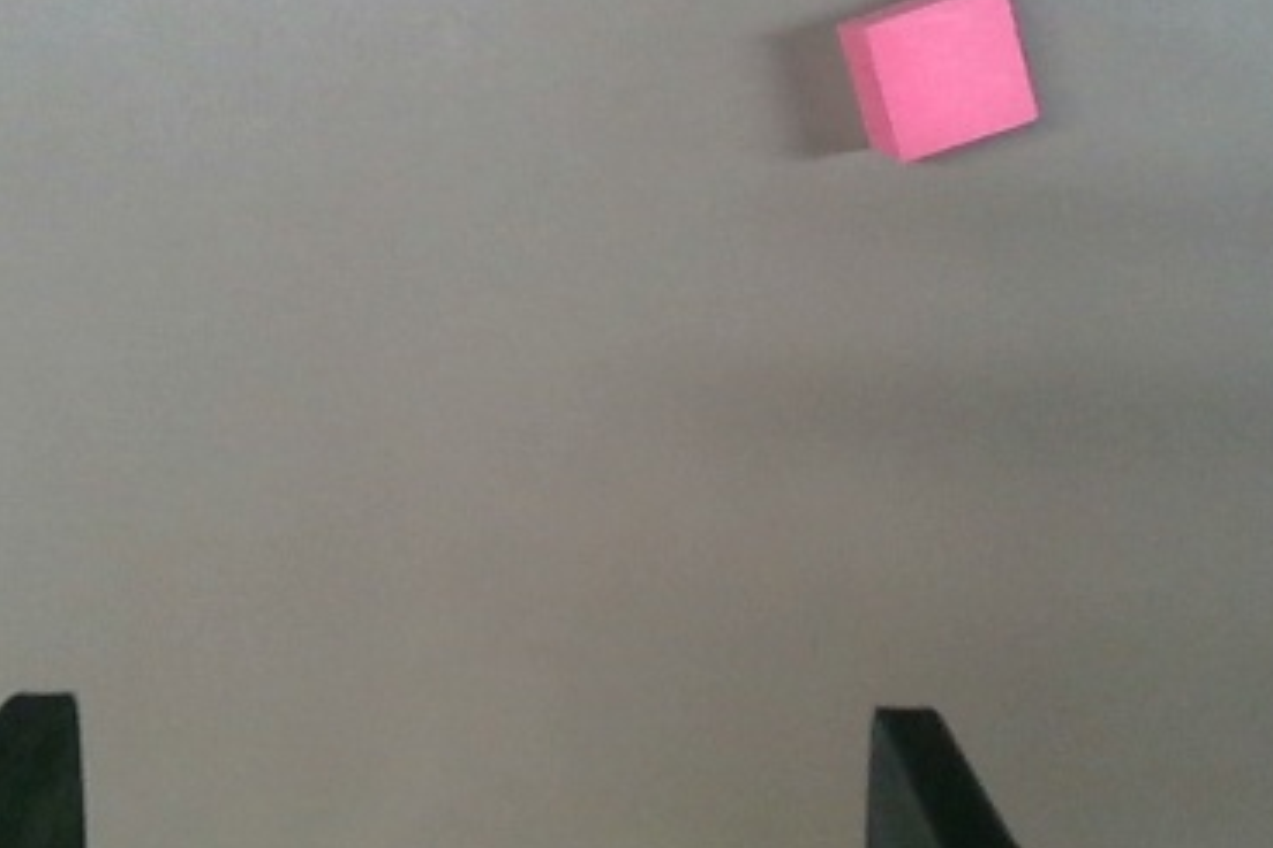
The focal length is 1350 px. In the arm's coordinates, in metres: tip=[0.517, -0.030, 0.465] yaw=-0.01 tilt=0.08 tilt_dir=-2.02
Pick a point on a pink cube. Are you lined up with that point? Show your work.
Pink cube: at (939, 60)
Spot straight below the gripper: (571, 250)
Error right in the picture ≈ 0.155 m
Error up in the picture ≈ 0.085 m
Picture right, in the arm's axes = (cos(yaw), sin(yaw)) = (cos(-0.01), sin(-0.01)) = (1.000, -0.010)
Picture up, in the arm's axes = (-sin(yaw), cos(yaw)) = (0.010, 1.000)
Move = error right * picture right + error up * picture up = 0.155 * (1.000, -0.010) + 0.085 * (0.010, 1.000) = (0.156, 0.083) m
Target = tip + move = (0.517, -0.030) + (0.156, 0.083) = (0.673, 0.053) m
Length of the move = sqrt(0.156^2 + 0.083^2) = 0.177 m
Lined up (within 0.02 m)? 0.177 >= 0.02, so no
